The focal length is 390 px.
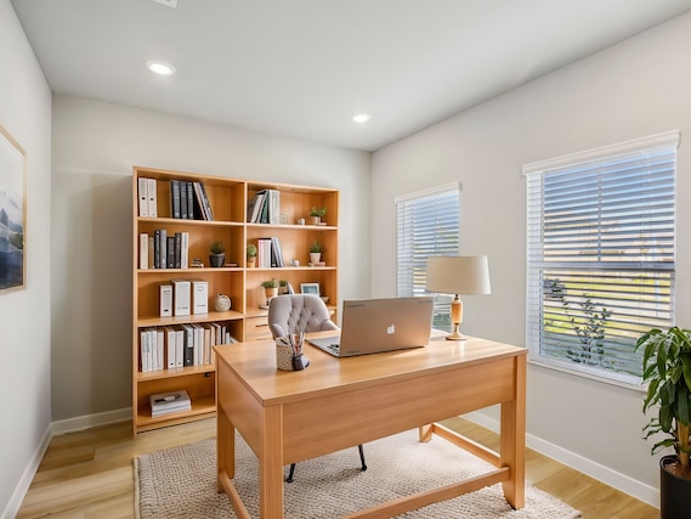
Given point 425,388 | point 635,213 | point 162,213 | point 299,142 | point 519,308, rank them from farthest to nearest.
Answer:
point 299,142 → point 162,213 → point 519,308 → point 635,213 → point 425,388

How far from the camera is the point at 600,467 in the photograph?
2.22 m

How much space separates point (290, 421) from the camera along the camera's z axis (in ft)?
4.65

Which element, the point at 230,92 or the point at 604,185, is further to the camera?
the point at 230,92

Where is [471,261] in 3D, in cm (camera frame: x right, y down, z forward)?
(69, 1, 207)

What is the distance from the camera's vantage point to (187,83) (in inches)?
106

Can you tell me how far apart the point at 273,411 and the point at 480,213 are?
7.45ft

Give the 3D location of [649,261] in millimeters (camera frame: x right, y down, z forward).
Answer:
(1649, 14, 2056)

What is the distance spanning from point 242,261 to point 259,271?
376 mm

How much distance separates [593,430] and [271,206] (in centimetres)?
290

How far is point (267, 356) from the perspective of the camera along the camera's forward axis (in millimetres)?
1852

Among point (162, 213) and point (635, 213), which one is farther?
point (162, 213)

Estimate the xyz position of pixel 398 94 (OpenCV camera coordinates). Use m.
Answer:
(0.40, -1.23, 2.85)

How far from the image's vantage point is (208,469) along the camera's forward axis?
234 cm

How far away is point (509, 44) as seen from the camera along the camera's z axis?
7.10ft

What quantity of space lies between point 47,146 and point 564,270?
362 centimetres

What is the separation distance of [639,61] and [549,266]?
4.09 feet

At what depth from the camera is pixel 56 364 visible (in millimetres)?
2899

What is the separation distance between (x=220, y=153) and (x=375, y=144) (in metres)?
1.57

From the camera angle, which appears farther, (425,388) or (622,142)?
(622,142)

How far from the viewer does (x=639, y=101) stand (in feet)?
6.77

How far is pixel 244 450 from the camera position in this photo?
2593 mm

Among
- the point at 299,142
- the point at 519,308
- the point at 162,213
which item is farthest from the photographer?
the point at 299,142
